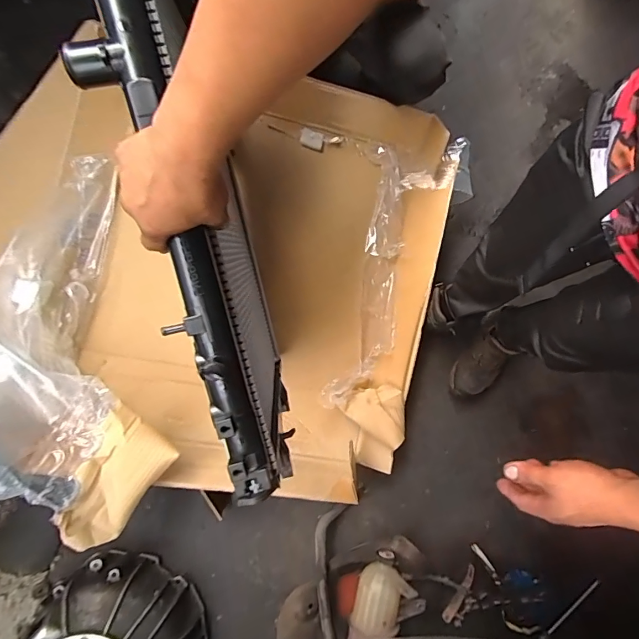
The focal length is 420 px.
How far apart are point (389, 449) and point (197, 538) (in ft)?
1.829

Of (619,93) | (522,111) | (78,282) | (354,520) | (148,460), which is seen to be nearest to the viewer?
(619,93)

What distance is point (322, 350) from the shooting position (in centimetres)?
111.5

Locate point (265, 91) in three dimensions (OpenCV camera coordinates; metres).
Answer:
(-0.035, -0.157, 0.294)

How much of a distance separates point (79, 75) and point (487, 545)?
1272mm

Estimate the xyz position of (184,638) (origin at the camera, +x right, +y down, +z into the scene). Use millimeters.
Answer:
(-292, 715, 1009)

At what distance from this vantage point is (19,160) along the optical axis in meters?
1.044

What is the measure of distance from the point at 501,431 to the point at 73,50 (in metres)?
1.201

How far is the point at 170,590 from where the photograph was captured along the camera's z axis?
1.039 m

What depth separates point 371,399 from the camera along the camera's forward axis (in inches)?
41.56

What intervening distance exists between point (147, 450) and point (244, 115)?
0.739m

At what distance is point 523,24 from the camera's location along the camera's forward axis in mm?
1308

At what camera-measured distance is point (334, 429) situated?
3.582 feet

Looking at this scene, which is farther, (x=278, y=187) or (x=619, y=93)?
(x=278, y=187)

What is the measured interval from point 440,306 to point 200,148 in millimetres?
803

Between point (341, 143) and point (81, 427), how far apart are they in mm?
867

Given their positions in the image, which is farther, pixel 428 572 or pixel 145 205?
pixel 428 572

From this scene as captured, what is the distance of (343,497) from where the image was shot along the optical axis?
3.360 ft

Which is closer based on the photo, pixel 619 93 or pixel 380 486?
pixel 619 93

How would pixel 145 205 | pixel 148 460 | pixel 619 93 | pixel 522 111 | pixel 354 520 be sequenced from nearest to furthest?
1. pixel 145 205
2. pixel 619 93
3. pixel 148 460
4. pixel 354 520
5. pixel 522 111

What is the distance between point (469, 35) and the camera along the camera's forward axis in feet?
4.249

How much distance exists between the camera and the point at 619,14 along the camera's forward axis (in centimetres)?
135.8

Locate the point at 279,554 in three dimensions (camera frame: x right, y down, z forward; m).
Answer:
(-0.091, 0.600, 1.115)
